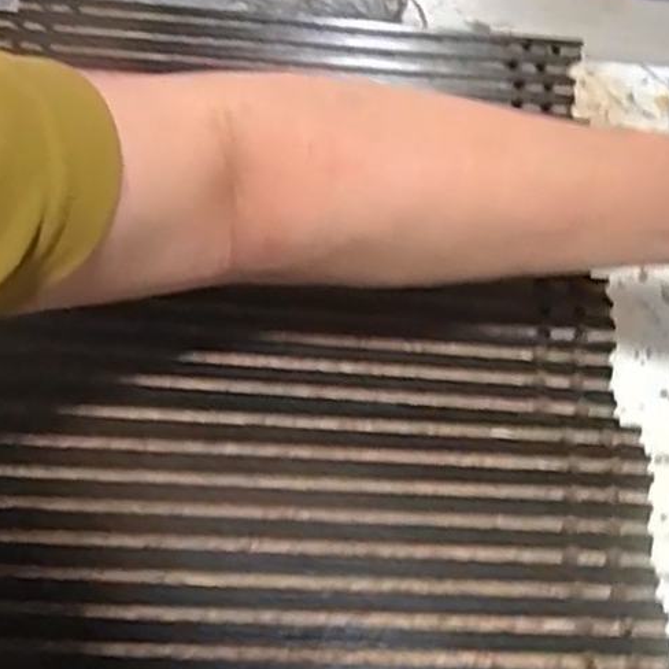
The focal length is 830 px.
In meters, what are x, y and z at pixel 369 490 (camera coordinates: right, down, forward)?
(0.017, 0.072, 0.383)

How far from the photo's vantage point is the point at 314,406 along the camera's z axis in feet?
1.336

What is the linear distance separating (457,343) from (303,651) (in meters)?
0.171

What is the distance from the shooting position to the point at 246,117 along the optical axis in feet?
0.968

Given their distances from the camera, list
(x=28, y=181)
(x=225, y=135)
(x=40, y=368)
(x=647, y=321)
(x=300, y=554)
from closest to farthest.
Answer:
(x=28, y=181)
(x=225, y=135)
(x=300, y=554)
(x=40, y=368)
(x=647, y=321)

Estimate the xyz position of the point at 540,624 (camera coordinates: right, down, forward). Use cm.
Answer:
(8.9, 12.5, 35.0)

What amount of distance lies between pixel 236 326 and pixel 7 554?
149 mm

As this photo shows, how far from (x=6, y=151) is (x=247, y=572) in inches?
8.07

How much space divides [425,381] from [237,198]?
0.158 m

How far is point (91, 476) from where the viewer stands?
0.383m

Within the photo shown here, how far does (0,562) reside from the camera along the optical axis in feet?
1.182

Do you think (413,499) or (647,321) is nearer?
(413,499)

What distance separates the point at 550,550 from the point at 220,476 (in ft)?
0.508

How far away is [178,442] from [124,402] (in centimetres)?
3.5

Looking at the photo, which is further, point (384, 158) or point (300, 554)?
point (300, 554)

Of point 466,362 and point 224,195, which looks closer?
point 224,195

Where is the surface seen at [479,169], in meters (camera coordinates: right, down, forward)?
(0.054, -0.062, 0.309)

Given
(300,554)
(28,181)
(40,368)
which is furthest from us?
(40,368)

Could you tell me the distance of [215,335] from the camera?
42.8cm

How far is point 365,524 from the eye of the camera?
374mm

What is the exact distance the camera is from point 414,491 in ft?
1.258

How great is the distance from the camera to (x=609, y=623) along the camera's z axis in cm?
35.1

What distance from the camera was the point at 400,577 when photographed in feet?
1.183
